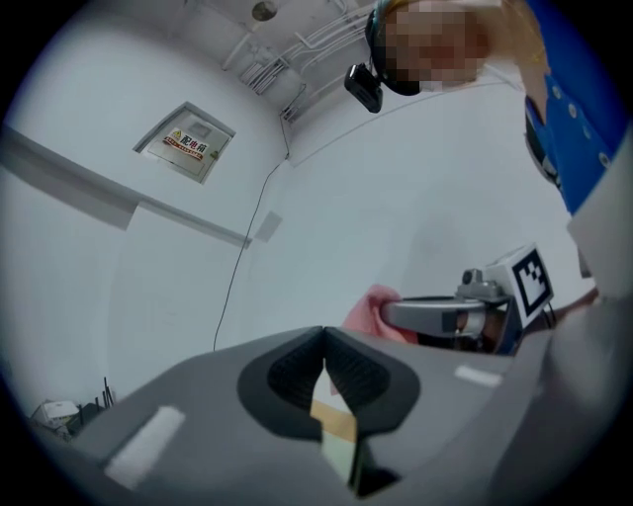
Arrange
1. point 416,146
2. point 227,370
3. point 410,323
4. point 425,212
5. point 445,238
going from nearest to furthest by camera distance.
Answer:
point 227,370 → point 410,323 → point 445,238 → point 425,212 → point 416,146

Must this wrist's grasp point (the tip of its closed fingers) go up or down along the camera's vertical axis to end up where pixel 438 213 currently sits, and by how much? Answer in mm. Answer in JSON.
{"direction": "up", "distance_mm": 180}

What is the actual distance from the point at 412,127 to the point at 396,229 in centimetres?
57.2

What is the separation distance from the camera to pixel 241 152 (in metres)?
0.874

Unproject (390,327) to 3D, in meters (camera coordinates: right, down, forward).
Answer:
(0.074, 0.079, 0.138)

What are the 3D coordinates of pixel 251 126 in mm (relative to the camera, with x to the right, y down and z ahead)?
(-558, -1047, 960)

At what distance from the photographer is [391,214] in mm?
506

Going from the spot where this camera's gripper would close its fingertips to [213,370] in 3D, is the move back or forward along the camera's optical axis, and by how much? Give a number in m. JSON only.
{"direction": "back", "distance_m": 0.068}

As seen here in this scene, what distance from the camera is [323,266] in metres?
0.620

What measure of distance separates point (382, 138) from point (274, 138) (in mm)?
1008

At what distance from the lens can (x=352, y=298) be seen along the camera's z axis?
49.9 cm

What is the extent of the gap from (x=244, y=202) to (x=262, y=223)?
18.9 centimetres

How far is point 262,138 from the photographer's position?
103.8 cm

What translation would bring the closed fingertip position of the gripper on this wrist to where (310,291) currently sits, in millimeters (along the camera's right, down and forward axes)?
(-46, 110, 514)

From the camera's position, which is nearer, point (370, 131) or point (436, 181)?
point (436, 181)

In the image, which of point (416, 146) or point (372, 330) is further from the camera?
point (416, 146)

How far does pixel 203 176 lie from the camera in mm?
689

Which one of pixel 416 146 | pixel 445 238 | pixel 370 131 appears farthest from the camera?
pixel 370 131

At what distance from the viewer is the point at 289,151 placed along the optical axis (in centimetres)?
125.0

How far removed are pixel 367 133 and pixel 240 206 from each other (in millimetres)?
864

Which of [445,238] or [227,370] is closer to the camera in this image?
[227,370]

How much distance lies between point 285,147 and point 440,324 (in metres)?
1.612

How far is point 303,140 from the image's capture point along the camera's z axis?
3.802 ft

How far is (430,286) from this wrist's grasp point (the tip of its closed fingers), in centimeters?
41.0

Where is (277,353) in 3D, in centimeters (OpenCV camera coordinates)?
(-2.1, 5.0, 6.5)

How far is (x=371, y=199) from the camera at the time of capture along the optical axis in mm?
576

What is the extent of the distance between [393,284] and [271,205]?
797mm
